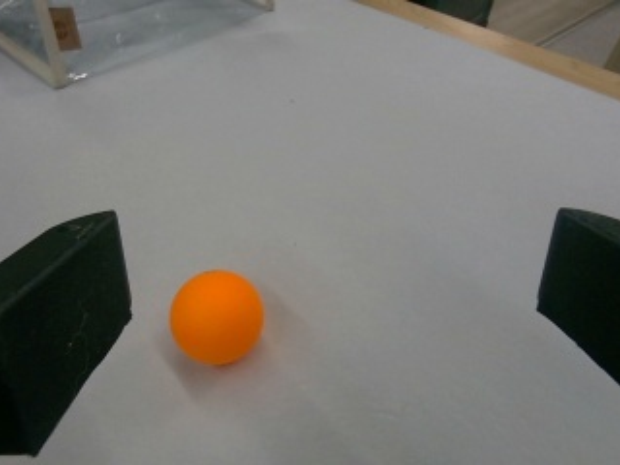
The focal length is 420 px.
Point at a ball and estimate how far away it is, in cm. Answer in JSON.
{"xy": [217, 316], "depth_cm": 16.9}
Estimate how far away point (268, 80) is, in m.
0.360
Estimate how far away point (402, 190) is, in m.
0.266
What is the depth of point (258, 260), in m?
0.228
